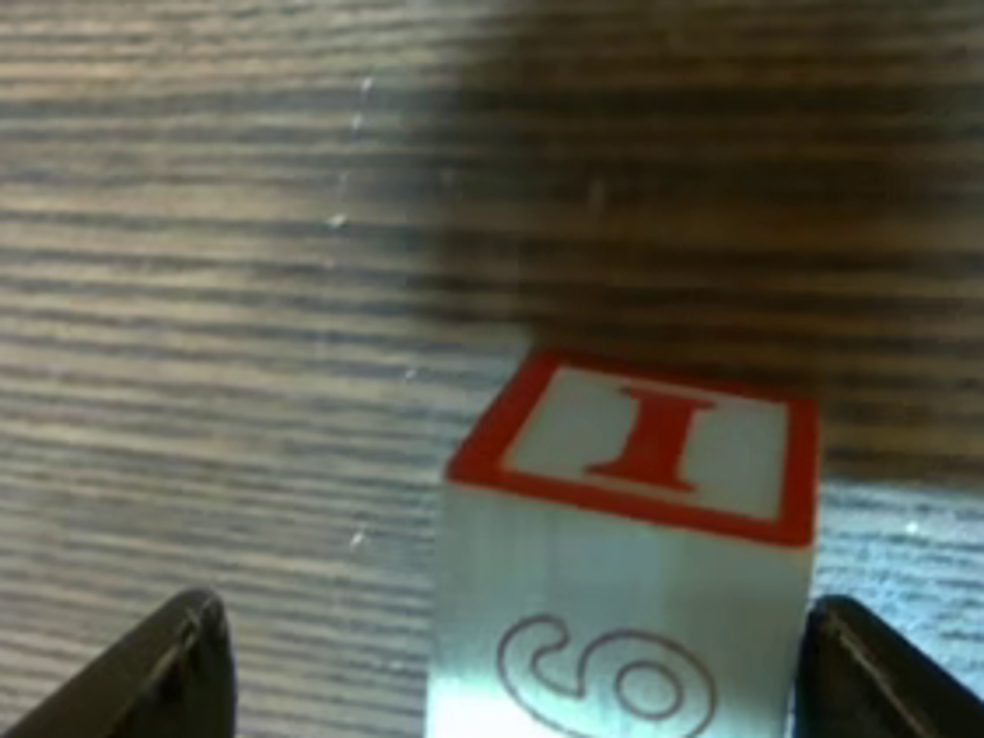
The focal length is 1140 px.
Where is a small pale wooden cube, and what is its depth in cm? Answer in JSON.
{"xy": [632, 473], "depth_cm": 9.5}
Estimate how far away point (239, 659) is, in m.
0.139
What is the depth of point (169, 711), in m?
0.079
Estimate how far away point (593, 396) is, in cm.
10.8
